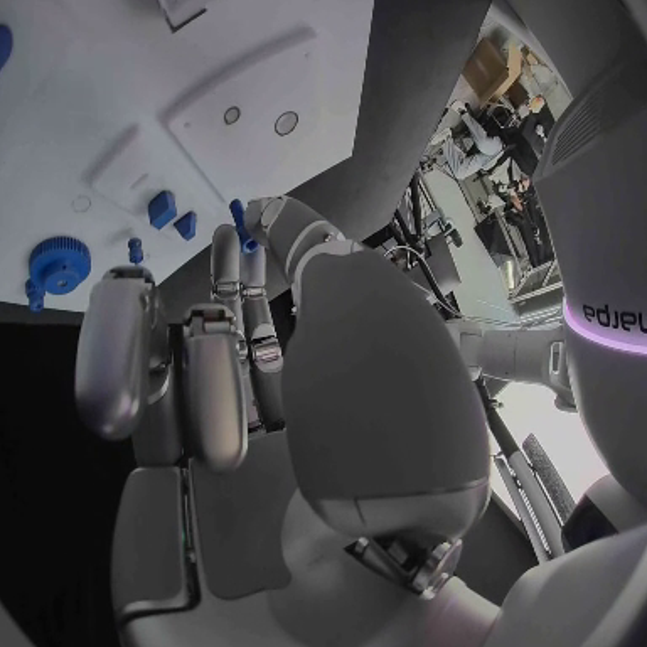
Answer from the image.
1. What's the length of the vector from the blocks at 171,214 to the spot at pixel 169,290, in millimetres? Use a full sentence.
The distance of the blocks at 171,214 from the spot at pixel 169,290 is about 190 mm.
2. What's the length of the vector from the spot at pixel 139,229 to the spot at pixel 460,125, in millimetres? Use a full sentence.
The distance of the spot at pixel 139,229 from the spot at pixel 460,125 is about 3164 mm.
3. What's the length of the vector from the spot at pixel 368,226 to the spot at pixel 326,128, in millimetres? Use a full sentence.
The distance of the spot at pixel 368,226 from the spot at pixel 326,128 is about 433 mm.
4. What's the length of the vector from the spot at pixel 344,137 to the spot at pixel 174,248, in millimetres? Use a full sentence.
The distance of the spot at pixel 344,137 from the spot at pixel 174,248 is about 221 mm.
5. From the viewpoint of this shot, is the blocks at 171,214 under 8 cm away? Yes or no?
No
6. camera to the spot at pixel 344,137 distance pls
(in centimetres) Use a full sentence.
From where the picture was taken, the spot at pixel 344,137 is about 22.1 cm away.
